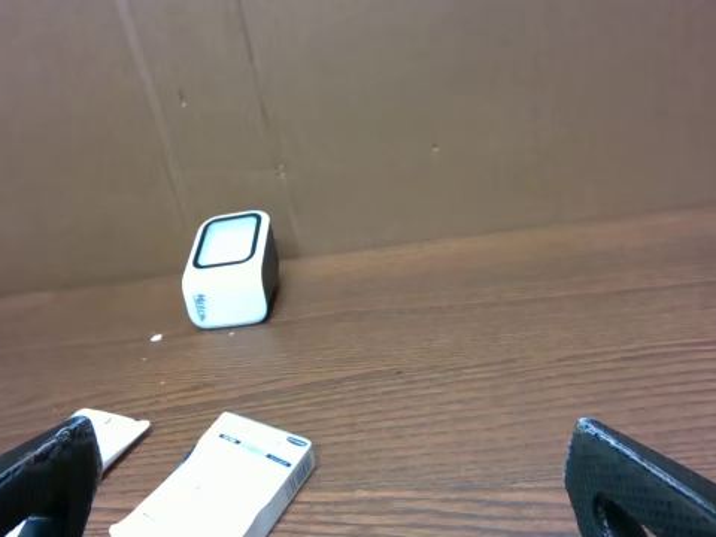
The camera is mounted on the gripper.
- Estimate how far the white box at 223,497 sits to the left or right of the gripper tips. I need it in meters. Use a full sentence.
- To be in line with the white box at 223,497, the fingertips should slide 0.06 meters left.
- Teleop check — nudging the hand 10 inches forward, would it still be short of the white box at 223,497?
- nope
